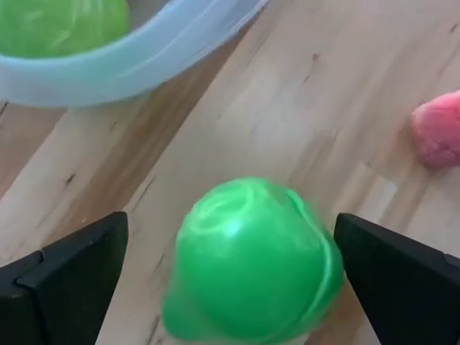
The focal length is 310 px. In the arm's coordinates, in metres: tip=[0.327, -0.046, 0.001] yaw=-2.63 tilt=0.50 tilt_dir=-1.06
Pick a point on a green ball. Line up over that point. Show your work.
Green ball: at (256, 281)
Spot straight below the gripper: (239, 229)
Gap right in the image ≈ 0.002 m
Gap up in the image ≈ -0.014 m
Image right, in the arm's axes = (cos(yaw), sin(yaw)) = (cos(-2.63), sin(-2.63)) = (-0.872, -0.490)
Image up, in the arm's axes = (-sin(yaw), cos(yaw)) = (0.490, -0.872)
Move = gap right * image right + gap up * image up = 0.002 * (-0.872, -0.490) + (-0.014) * (0.490, -0.872) = (-0.009, 0.011) m
Target = tip + move = (0.327, -0.046) + (-0.009, 0.011) = (0.318, -0.035) m
Length of the move = sqrt((-0.009)^2 + 0.011^2) = 0.014 m
Lined up before moving (within 0.02 m)? 0.014 < 0.02, so yes
